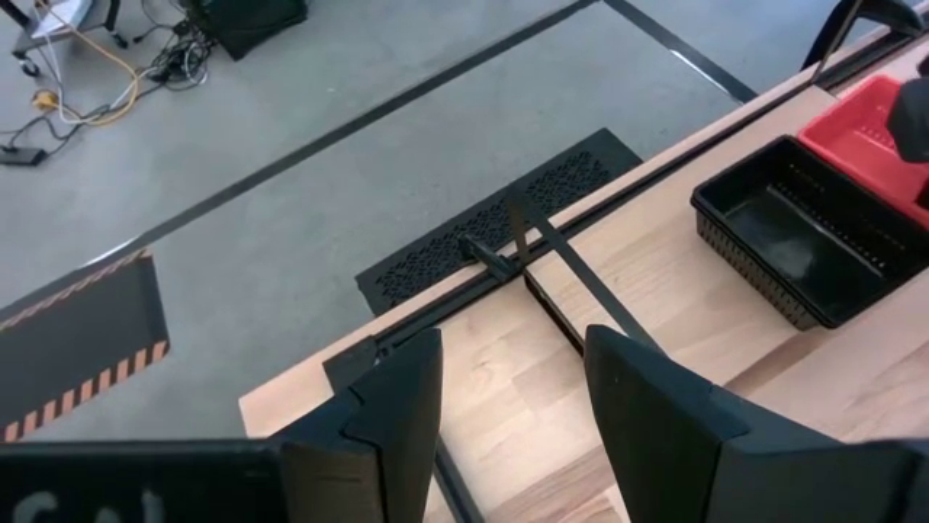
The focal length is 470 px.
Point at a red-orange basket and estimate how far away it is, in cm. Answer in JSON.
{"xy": [846, 135], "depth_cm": 45.2}
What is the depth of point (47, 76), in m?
2.553
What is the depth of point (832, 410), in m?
0.418
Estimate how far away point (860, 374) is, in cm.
42.9
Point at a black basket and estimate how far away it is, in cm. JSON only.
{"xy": [815, 240], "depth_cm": 44.9}
